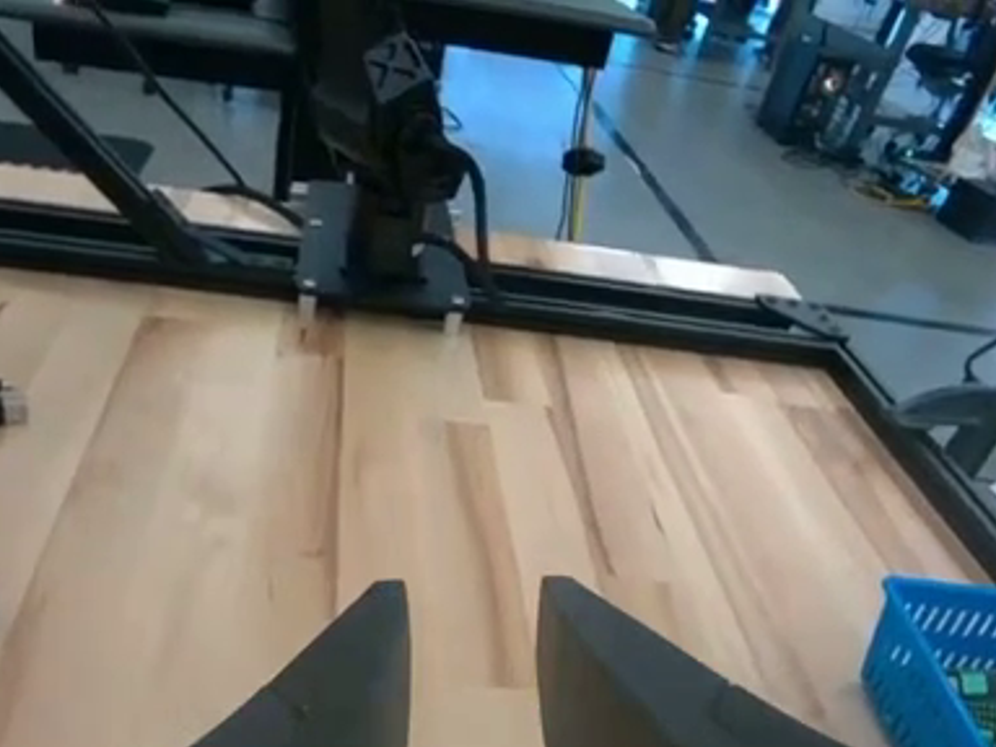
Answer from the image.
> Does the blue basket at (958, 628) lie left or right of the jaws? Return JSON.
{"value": "right"}
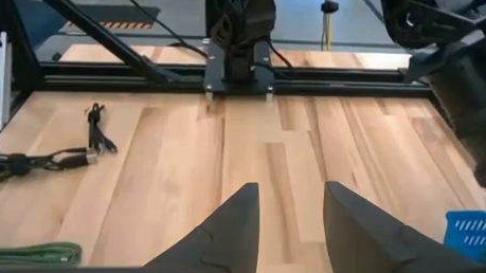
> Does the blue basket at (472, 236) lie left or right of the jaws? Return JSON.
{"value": "right"}
